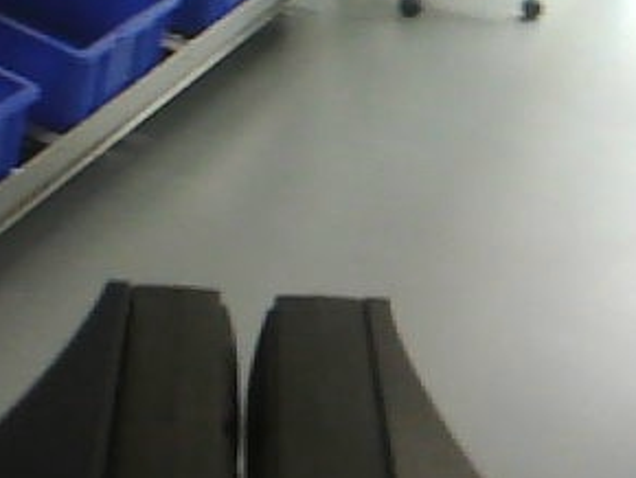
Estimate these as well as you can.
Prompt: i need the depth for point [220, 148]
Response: approx. 2.24 meters

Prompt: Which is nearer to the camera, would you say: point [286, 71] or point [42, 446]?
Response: point [42, 446]

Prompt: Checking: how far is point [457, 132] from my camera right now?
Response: approx. 2.41 meters

